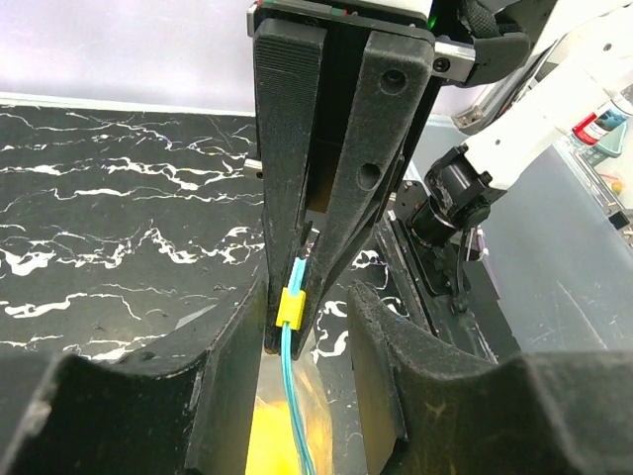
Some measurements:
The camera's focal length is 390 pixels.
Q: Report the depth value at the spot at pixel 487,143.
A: Looks like 0.425 meters.
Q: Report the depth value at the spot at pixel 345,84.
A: Looks like 0.137 meters.
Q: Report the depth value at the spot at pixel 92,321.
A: Looks like 0.374 meters.
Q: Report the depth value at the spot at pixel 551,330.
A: Looks like 0.548 meters.
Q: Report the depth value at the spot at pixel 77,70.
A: Looks like 0.531 meters.
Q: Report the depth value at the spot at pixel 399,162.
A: Looks like 0.166 meters.
